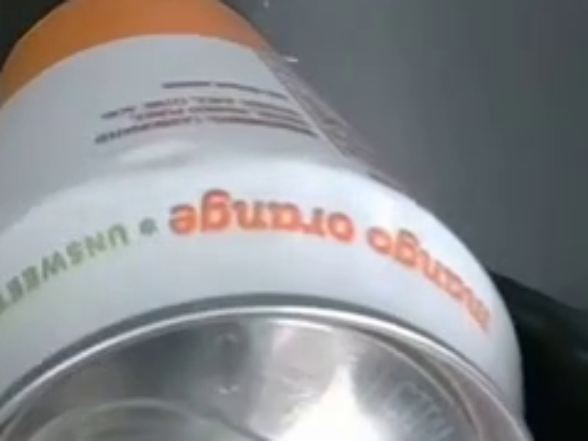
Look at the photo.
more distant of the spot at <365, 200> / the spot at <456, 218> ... spot at <456, 218>
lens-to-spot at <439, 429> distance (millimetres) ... 76
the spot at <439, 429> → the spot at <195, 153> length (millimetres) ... 32
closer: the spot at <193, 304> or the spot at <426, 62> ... spot at <193, 304>
